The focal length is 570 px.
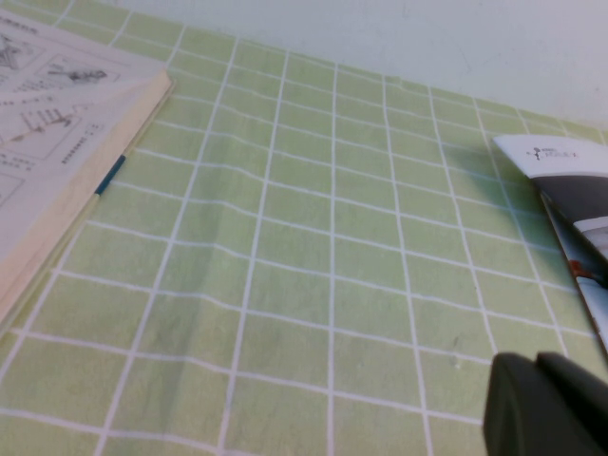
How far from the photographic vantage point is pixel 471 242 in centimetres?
41.7

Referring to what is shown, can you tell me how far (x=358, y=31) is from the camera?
55.0 centimetres

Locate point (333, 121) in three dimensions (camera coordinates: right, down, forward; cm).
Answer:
(2.7, -10.2, 49.0)

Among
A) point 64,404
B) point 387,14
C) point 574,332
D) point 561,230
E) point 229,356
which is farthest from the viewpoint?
point 387,14

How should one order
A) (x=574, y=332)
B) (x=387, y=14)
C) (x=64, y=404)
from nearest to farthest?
(x=64, y=404) → (x=574, y=332) → (x=387, y=14)

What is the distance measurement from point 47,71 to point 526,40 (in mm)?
427

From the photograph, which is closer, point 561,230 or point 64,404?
point 64,404

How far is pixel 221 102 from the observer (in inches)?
18.14

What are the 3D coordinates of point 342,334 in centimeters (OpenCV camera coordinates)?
(2.2, 5.2, 31.9)

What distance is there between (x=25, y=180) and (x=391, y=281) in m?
0.218

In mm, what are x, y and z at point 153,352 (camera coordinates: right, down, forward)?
(-71, 53, 276)

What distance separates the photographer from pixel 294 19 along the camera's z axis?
1.776 ft

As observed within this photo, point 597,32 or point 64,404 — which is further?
point 597,32

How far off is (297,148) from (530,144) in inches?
8.09

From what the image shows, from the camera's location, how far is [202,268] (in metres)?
0.323

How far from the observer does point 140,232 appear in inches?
13.05

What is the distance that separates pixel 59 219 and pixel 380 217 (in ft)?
0.691

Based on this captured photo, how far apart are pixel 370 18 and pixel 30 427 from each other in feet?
1.484

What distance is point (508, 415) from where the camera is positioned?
0.336 feet

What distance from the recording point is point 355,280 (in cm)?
35.4

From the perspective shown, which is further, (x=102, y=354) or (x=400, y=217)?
(x=400, y=217)

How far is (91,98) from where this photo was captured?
38.4 centimetres

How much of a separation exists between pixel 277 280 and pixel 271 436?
0.098m
